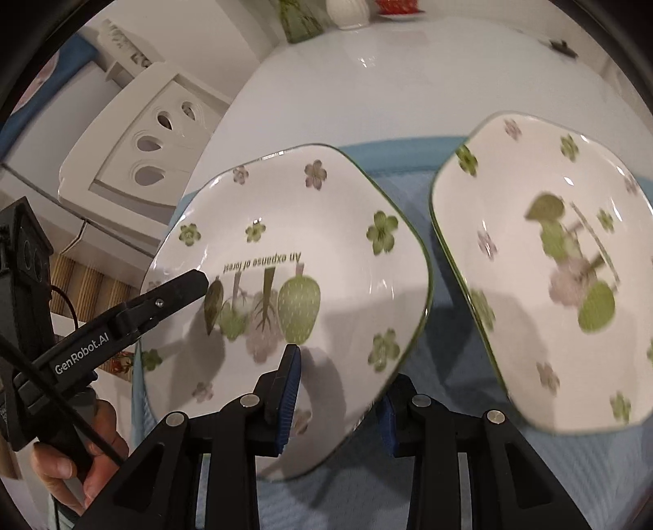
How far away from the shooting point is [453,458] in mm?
49

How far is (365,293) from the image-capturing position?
12.3 centimetres

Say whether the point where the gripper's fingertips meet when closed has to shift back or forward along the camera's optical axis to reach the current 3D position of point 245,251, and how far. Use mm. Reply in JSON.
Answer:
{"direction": "forward", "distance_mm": 40}

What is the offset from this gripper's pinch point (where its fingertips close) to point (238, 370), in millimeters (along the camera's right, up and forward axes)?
(-57, -14, 13)

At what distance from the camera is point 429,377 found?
11.0 cm

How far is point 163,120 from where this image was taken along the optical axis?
28.8 centimetres

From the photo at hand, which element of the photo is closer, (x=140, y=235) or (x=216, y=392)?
(x=216, y=392)

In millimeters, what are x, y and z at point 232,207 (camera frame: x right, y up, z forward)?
(-74, 62, 174)

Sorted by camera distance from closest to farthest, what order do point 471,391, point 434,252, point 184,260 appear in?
point 471,391 → point 434,252 → point 184,260

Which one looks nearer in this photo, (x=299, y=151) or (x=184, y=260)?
(x=299, y=151)

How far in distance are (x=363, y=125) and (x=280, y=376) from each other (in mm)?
210

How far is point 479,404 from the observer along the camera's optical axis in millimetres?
97

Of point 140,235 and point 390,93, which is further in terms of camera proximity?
point 140,235

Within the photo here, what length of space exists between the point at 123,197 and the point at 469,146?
0.39 metres

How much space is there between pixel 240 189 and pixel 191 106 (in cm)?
37.1

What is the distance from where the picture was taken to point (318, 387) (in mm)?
116

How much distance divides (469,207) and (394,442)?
0.11 m

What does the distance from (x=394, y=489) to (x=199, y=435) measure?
0.10m

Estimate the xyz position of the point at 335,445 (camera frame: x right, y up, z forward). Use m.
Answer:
(0.003, -0.066, 0.090)

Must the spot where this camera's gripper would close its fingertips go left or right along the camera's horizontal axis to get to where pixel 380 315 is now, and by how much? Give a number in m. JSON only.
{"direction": "right", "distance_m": 0.022}

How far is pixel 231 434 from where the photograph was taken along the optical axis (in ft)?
0.20

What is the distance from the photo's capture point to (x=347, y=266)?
5.32 inches

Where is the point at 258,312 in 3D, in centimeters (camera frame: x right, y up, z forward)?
(-4.3, -1.5, 15.0)

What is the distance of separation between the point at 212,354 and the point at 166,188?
29.8 centimetres

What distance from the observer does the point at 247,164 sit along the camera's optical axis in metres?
0.16

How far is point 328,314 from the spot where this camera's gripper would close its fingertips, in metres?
0.02

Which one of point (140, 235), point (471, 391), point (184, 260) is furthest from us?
point (140, 235)
